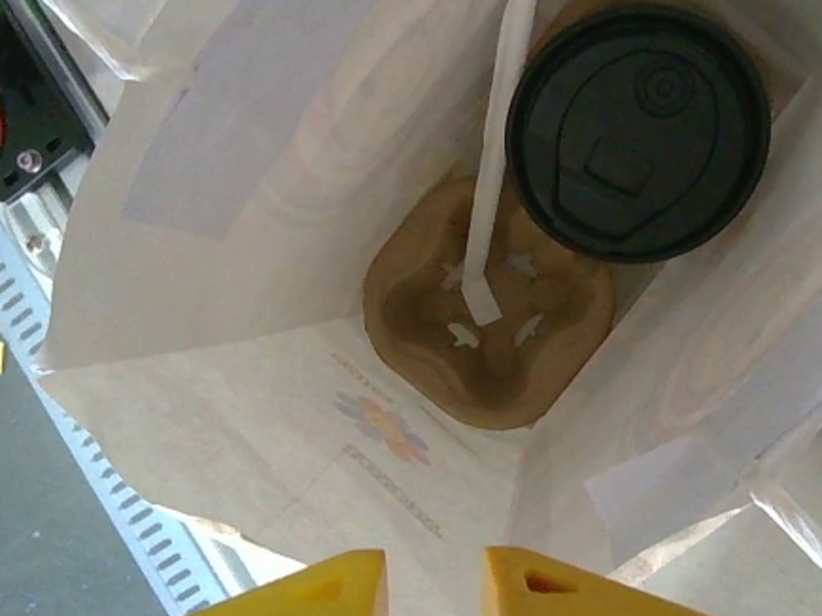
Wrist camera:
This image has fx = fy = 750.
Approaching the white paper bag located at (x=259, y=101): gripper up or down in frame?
up
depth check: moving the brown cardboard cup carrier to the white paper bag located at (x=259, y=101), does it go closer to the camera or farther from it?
closer
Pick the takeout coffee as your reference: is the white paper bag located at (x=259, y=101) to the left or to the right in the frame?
left
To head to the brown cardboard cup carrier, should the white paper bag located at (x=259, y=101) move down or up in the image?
down
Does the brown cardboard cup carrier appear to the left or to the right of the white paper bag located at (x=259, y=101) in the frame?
right
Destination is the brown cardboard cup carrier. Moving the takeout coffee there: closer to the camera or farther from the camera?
farther
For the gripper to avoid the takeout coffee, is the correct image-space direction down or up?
down
